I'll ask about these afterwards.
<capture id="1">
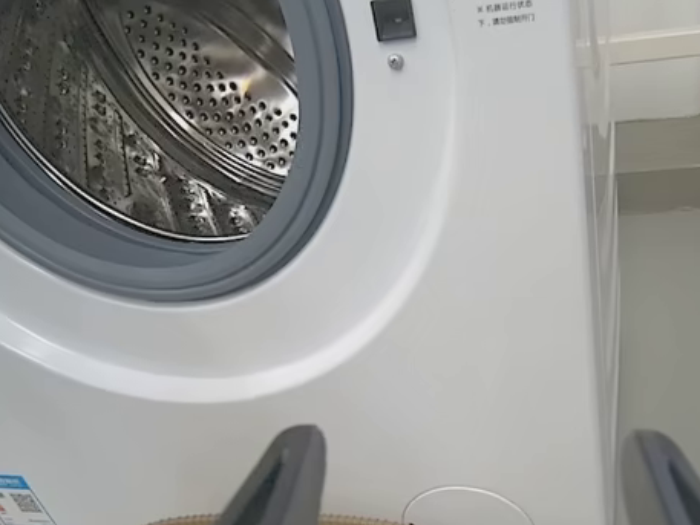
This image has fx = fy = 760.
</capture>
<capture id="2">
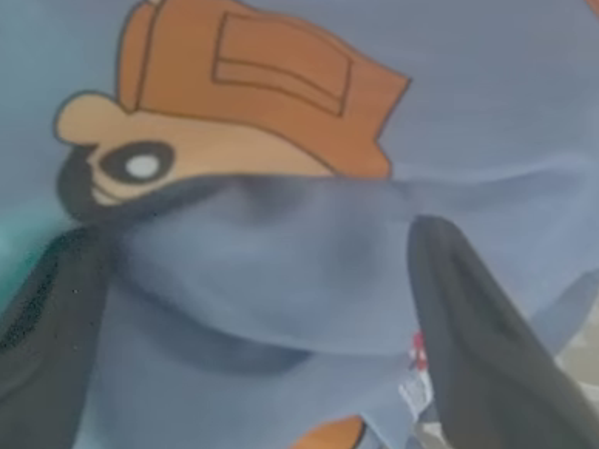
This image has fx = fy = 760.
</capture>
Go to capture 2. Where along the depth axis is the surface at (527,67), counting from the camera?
Looks like 11.9 cm.
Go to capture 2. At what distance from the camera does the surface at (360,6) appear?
I'd estimate 11.2 cm.
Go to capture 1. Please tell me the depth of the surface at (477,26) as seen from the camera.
It's roughly 37.7 cm from the lens.
